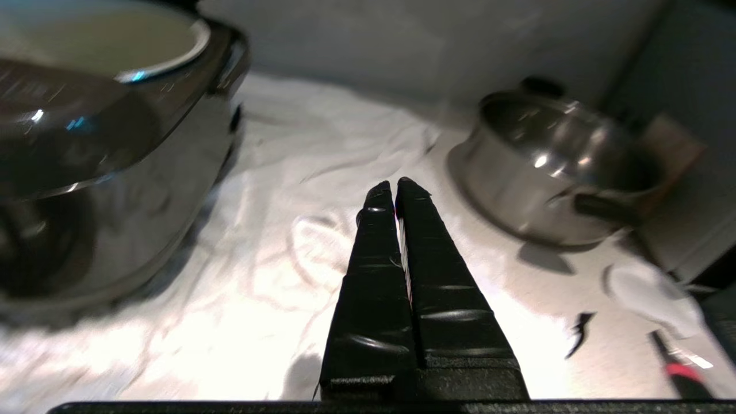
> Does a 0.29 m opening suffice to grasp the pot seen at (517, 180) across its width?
Yep
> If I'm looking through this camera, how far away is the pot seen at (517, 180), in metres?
0.462 m
